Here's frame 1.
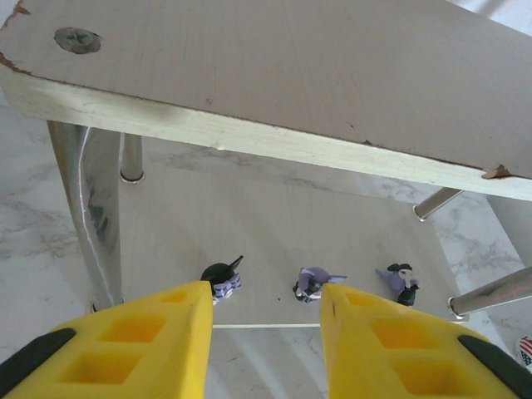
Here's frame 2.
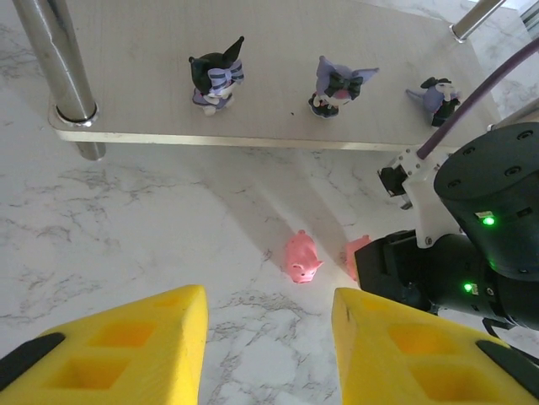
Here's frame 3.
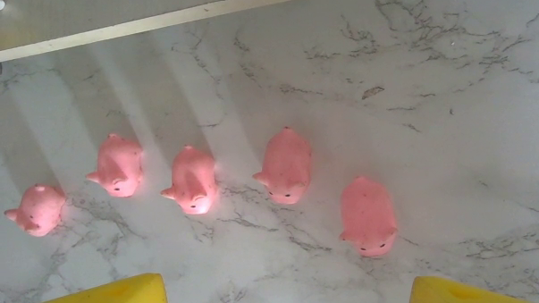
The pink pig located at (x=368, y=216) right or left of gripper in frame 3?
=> right
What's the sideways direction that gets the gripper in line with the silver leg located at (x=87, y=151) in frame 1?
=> left
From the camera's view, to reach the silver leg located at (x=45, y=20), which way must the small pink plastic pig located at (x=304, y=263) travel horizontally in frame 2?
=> left
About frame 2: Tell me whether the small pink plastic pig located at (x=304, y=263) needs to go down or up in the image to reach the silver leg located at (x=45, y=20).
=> up
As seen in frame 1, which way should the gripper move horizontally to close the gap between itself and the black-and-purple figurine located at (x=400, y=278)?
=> right
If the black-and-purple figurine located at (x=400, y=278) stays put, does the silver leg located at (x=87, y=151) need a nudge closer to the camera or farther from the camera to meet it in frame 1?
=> farther
